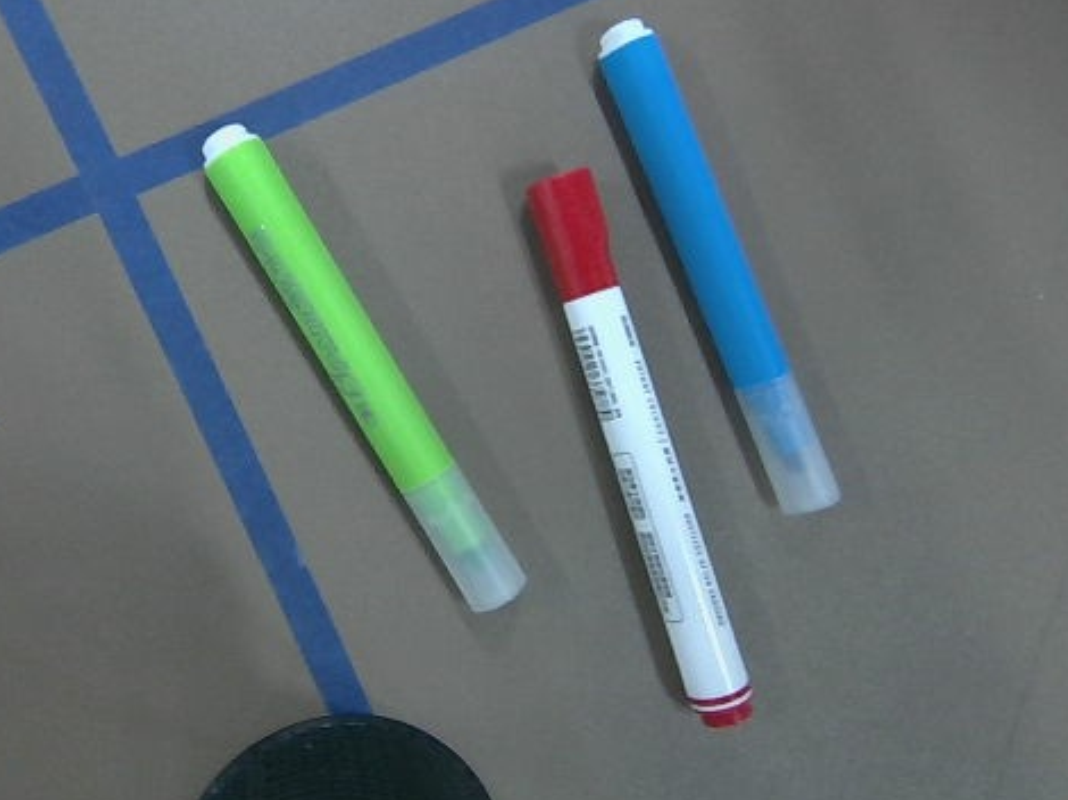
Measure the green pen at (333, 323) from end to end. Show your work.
Actual size ≈ 13.2 cm
Endpoints: (217, 130), (502, 603)
Size in pixels = sqrt((502 - 217)^2 + (603 - 130)^2) = 552 px
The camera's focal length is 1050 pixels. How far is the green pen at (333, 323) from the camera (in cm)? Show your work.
Distance = focal length * actual size / size in pixels = 1050 * 13.2 / 552 = 25.1 cm
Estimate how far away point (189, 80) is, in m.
0.262
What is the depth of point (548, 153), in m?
0.274
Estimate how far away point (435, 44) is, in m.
0.271
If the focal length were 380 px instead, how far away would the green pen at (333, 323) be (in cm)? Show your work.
Distance = focal length * actual size / size in pixels = 380 * 13.2 / 552 = 9.1 cm
